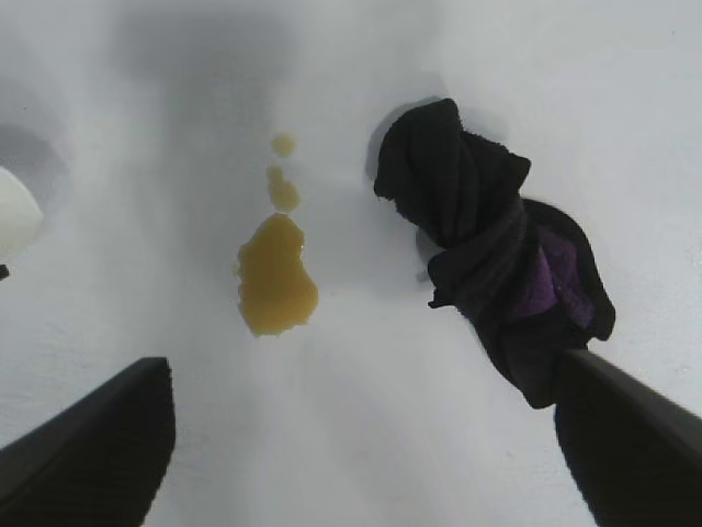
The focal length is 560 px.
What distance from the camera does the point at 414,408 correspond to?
0.256 m

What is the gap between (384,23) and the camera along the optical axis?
254 millimetres

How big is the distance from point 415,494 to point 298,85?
0.196 m

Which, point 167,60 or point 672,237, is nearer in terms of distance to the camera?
point 672,237

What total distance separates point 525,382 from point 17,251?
0.264 m

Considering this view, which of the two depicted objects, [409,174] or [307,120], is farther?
[307,120]

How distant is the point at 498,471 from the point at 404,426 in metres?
0.044

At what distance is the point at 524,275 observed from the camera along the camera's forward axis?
20.7 cm

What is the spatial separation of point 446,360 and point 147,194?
0.554ft

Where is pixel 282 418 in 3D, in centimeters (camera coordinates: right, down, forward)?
(-3.5, 8.0, 27.1)

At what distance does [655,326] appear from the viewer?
23.1 centimetres

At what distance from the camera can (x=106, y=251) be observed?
292mm

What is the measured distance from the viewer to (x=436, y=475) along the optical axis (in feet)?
0.833

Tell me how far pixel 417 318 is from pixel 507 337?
50 mm

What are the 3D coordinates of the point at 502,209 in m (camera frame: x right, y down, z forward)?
(0.055, -0.016, 0.210)

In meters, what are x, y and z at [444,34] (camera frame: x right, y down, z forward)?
(0.039, -0.095, 0.248)

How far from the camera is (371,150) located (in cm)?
25.7

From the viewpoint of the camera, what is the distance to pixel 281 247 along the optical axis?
0.884 ft

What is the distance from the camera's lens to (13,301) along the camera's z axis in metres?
0.306

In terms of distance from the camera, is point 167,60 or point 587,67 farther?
point 167,60

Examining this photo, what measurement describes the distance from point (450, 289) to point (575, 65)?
106mm
